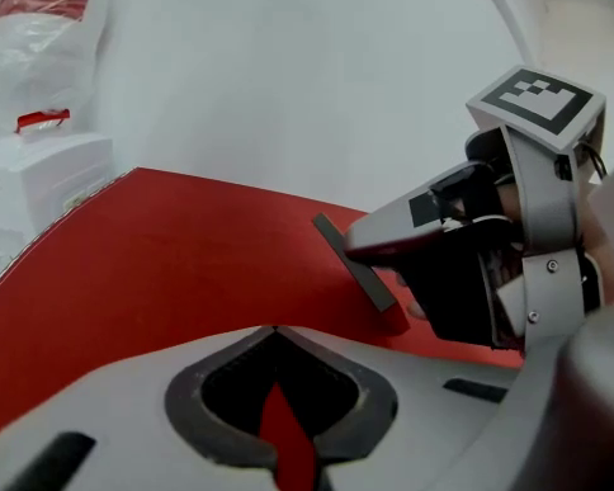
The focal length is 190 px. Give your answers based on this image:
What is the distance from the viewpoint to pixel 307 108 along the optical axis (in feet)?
1.49

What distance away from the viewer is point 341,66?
414 millimetres

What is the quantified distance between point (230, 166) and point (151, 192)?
0.23 metres

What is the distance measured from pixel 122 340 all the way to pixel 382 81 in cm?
78.9

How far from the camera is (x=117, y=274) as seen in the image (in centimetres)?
13.8

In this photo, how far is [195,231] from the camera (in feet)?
0.82

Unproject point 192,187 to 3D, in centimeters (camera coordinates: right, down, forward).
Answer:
(-26.0, -13.4, 37.5)

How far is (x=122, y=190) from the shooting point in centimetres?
25.5

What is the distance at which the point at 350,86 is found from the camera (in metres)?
0.46

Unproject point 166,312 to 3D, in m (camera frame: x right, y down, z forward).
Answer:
(-0.123, 0.063, 0.139)

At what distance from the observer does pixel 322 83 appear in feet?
1.40

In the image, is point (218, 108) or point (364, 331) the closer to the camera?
point (364, 331)

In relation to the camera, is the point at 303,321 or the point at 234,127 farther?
the point at 234,127

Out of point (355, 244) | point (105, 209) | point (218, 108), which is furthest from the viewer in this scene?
point (218, 108)

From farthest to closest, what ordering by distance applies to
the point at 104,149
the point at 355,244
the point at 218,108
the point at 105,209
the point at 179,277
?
1. the point at 218,108
2. the point at 104,149
3. the point at 105,209
4. the point at 179,277
5. the point at 355,244

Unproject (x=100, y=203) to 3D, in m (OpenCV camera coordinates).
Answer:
(-0.335, -0.066, 0.202)

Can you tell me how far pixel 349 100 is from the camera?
47.8 cm

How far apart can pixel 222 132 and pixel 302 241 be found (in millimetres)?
355

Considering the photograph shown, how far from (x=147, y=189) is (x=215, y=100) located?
27.5 centimetres

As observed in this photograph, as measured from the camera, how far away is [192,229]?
0.25 m

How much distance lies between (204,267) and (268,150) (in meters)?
0.40

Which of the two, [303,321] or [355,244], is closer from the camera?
[355,244]

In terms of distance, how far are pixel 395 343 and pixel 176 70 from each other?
67.1 centimetres
